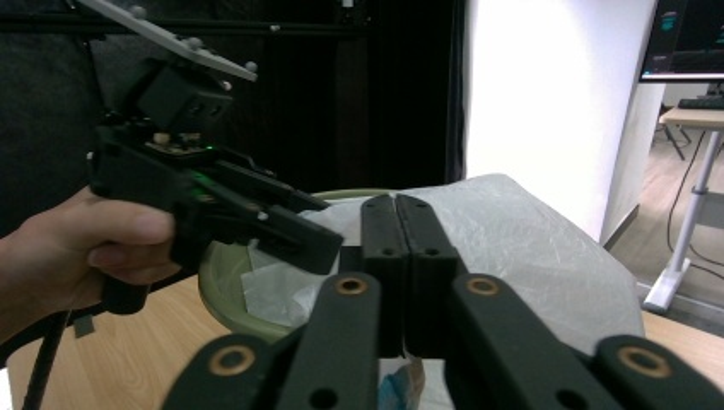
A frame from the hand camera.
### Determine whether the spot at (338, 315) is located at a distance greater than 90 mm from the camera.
no

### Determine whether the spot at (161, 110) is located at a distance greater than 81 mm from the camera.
yes

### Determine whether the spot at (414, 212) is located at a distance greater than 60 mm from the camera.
yes

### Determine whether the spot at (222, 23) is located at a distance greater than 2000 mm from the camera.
no

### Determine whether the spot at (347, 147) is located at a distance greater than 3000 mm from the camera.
no

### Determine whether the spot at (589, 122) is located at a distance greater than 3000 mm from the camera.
no

